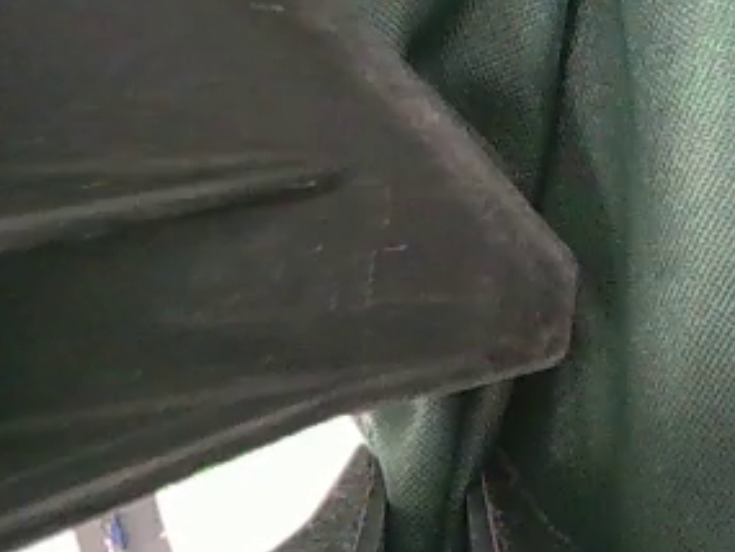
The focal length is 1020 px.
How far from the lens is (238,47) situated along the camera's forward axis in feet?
0.264

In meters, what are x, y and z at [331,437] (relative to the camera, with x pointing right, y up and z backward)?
(-0.007, -0.031, -0.197)

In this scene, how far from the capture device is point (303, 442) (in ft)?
0.688

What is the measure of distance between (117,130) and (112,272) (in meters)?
0.011

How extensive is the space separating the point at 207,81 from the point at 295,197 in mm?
12

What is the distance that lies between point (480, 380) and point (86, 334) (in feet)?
0.131

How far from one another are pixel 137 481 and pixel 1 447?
11 millimetres

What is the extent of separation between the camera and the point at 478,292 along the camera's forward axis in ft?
0.325

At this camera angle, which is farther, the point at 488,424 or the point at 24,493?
the point at 488,424

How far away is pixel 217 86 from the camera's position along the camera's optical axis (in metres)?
0.081

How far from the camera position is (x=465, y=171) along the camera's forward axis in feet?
0.307

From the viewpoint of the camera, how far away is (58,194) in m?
0.077

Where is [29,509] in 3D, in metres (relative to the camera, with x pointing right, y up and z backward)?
(-0.025, -0.018, -0.077)

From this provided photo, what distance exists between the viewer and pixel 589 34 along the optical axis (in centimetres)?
11.3

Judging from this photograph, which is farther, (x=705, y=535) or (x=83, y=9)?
(x=705, y=535)

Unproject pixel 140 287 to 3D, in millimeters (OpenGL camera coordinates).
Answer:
(-18, -1, -83)

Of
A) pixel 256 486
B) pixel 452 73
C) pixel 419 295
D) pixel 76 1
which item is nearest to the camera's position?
pixel 76 1

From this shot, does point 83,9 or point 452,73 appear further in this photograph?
point 452,73

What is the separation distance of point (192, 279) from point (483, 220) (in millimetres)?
28

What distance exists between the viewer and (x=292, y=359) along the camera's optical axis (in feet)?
0.300

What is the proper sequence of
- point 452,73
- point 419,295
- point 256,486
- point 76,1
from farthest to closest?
point 256,486, point 452,73, point 419,295, point 76,1

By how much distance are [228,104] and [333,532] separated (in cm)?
4.6

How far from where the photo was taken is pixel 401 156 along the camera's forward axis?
0.296ft
